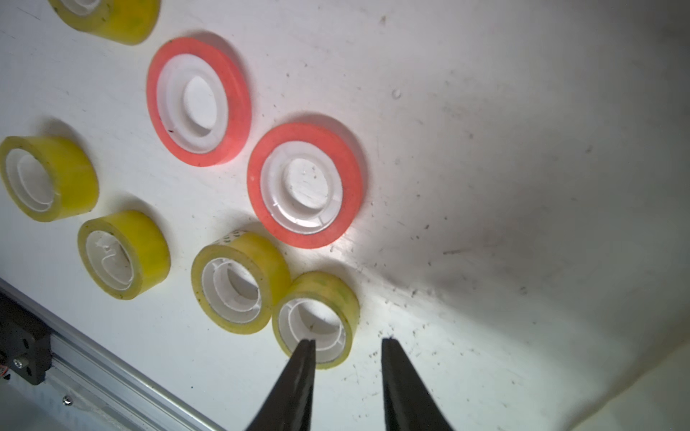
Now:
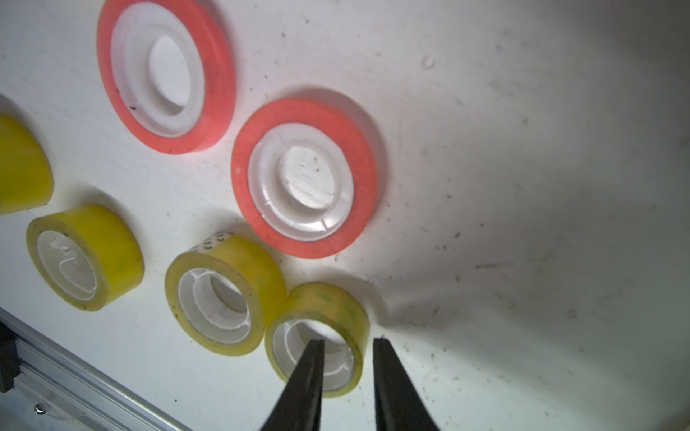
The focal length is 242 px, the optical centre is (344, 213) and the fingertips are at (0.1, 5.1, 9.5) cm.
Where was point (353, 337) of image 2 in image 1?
[344, 313]
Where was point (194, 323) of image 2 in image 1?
[214, 306]
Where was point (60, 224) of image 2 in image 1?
[107, 225]
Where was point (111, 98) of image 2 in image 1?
[154, 123]
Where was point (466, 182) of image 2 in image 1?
[431, 184]
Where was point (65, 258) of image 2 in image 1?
[106, 254]
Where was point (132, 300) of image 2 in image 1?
[158, 293]
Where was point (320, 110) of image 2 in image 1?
[315, 130]
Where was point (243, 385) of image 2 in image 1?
[252, 367]
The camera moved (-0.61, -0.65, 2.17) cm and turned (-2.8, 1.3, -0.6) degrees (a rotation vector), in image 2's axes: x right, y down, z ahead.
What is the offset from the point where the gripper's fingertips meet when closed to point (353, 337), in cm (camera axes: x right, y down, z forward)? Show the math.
Same point in image 1: (344, 313)
Lens distortion: small
Without the rotation = (344, 313) rotated by (2.8, -1.3, 0.6) degrees = (338, 299)
Disparity in y = 299 − 337 = -38 px
Pixels from centre = 299 − 213 = 86 px
Depth = (focal length × move down − pixels from centre × move ahead) ÷ disparity = (242 × (-0.65) − 86 × 2.17) ÷ (-38) = (-157.3 − 186.62) ÷ (-38) = -343.92 ÷ (-38) = 9.1 cm
Right of the camera ≈ 0.3 cm
Down from the camera ≈ 4.3 cm
Offset = (right, down, depth) − fingertips = (0.3, 4.3, 9.1) − (0.1, 5.1, 9.5) = (0.2, -0.8, -0.4) cm
Between the fingers? yes
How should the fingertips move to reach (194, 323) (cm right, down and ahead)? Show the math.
Same point in image 1: (214, 306)
Lens distortion: small
Without the rotation = (214, 306) rotated by (2.8, -1.3, 0.6) degrees = (208, 292)
Disparity in y = 292 − 323 = -31 px
Pixels from centre = 292 − 213 = 79 px
Depth = (focal length × move down − pixels from centre × move ahead) ÷ disparity = (242 × (-0.65) − 79 × 2.17) ÷ (-31) = (-157.3 − 171.43) ÷ (-31) = -328.73 ÷ (-31) = 10.6 cm
Right of the camera ≈ -6.6 cm
Down from the camera ≈ 4.5 cm
Offset = (right, down, depth) − fingertips = (-6.6, 4.5, 10.6) − (0.1, 5.1, 9.5) = (-6.7, -0.6, 1.1) cm
Between the fingers? no
